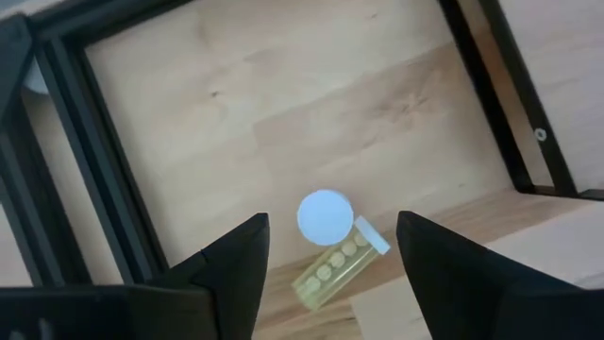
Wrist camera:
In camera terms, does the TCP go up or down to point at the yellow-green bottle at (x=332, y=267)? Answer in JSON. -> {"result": "down"}
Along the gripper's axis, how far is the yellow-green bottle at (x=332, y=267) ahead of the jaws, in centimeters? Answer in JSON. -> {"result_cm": 6.6}
